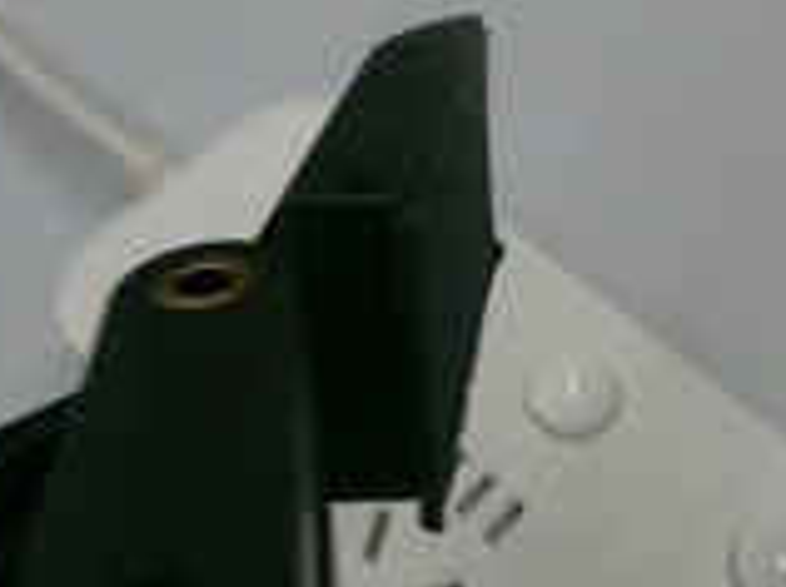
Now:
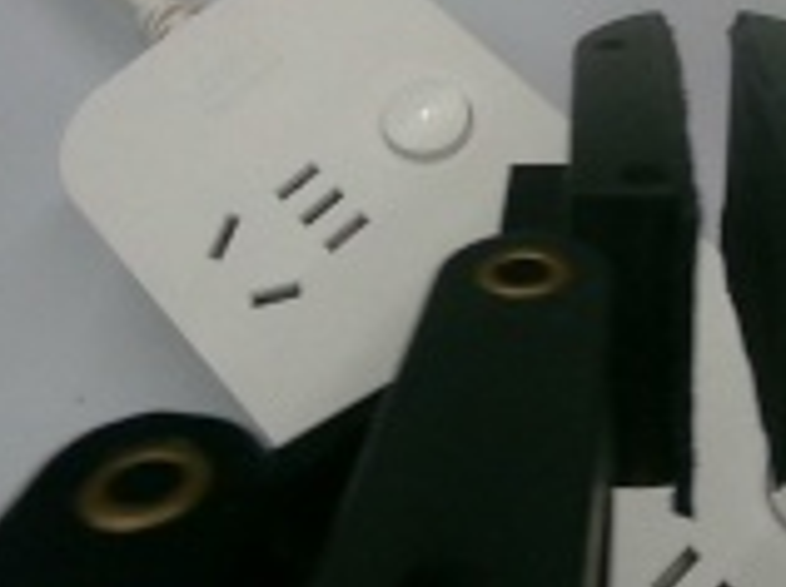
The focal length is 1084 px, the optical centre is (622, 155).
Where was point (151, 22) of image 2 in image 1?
[142, 177]
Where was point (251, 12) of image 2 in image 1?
[235, 162]
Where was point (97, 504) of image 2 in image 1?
on the gripper
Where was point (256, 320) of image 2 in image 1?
hidden
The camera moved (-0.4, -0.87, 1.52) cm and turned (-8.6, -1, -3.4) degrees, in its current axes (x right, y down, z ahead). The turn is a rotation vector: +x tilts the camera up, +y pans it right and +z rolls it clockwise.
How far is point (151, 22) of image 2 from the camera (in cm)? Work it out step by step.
Match in image 1: (142, 177)
Lens distortion: small
Without the rotation = (142, 177) rotated by (8.6, 1, 3.4) degrees = (164, -14)
Shift in y = -14 − 22 = -36 px
Pixels from centre = -14 − 155 = -169 px
Depth = (focal length × move down − pixels from centre × move ahead) ÷ shift = (1084 × (-0.87) − (-169) × 1.52) ÷ (-36) = (-943.08 − (-256.88)) ÷ (-36) = -686.2 ÷ (-36) = 19.1 cm
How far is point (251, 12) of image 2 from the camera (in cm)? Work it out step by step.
Match in image 1: (235, 162)
Lens distortion: small
Without the rotation = (235, 162) rotated by (8.6, 1, 3.4) degrees = (257, -24)
Shift in y = -24 − 12 = -36 px
Pixels from centre = -24 − 155 = -179 px
Depth = (focal length × move down − pixels from centre × move ahead) ÷ shift = (1084 × (-0.87) − (-179) × 1.52) ÷ (-36) = (-943.08 − (-272.08)) ÷ (-36) = -671 ÷ (-36) = 18.6 cm
